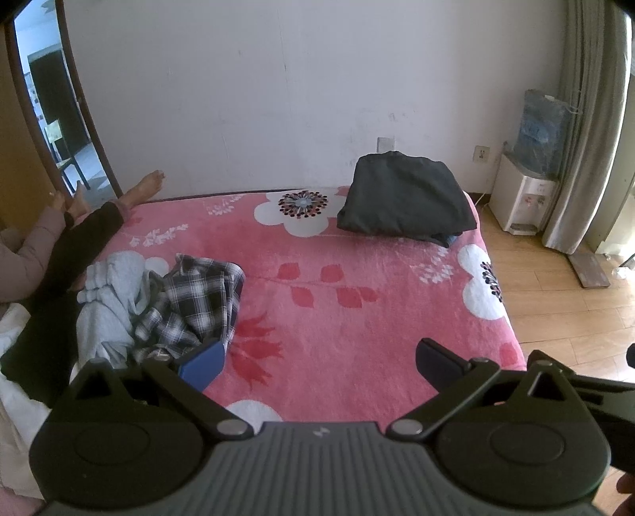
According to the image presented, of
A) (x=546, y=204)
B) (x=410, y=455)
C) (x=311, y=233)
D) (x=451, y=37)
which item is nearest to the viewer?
(x=410, y=455)

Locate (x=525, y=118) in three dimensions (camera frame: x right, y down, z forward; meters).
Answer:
(0.988, -0.733, 1.015)

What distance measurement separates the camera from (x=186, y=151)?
152.8cm

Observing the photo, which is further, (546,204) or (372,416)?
(546,204)

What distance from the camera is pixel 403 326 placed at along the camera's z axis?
0.501m

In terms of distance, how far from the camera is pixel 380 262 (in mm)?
605

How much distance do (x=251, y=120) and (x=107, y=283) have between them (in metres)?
1.260

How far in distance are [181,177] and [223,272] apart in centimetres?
149.0

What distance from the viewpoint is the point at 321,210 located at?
2.411 feet

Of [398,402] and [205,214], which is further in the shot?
[205,214]

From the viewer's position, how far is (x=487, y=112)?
115.3 cm

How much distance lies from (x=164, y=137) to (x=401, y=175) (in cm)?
148.6

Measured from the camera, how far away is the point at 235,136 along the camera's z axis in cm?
145.4

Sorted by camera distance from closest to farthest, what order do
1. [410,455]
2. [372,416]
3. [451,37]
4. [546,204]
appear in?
1. [410,455]
2. [372,416]
3. [451,37]
4. [546,204]

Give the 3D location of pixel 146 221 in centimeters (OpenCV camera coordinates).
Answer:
(-51.0, -14.2, 74.7)

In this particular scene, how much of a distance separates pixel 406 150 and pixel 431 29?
0.684 m

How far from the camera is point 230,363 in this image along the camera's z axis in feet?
1.566

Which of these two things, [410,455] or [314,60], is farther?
[314,60]

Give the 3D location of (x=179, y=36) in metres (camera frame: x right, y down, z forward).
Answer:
(-0.715, -1.183, 1.000)

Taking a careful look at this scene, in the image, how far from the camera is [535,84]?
0.937m

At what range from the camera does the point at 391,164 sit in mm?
707

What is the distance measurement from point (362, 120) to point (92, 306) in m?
1.387

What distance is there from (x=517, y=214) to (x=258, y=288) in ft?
4.573
